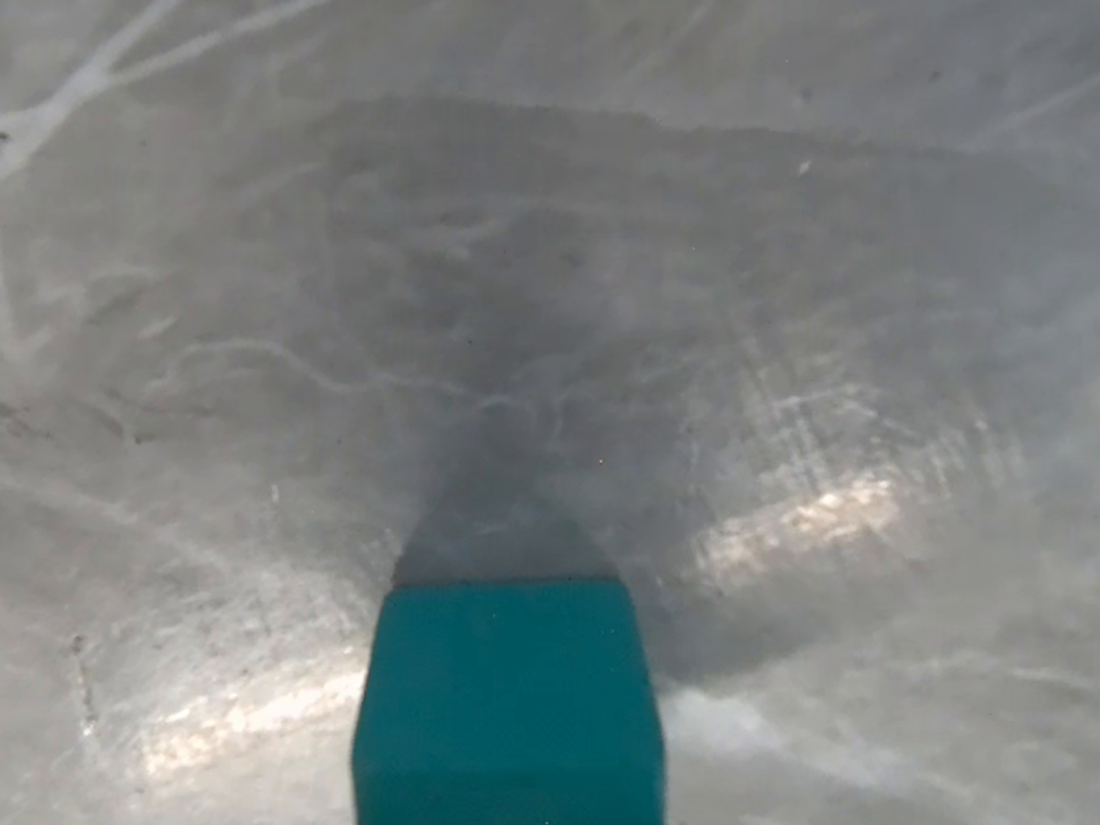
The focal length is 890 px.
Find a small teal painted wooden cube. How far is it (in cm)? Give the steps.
Location: (504, 746)
Endpoints: (357, 808), (663, 797)
Size in the image = sqrt((663 - 357)^2 + (808 - 797)^2) = 306 px
True size: about 2.9 cm
Depth = focal length * true size / size in the image = 890 * 2.9 / 306 = 8.4 cm
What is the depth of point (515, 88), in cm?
9.1
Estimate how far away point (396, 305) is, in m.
0.098
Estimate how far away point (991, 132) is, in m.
0.093
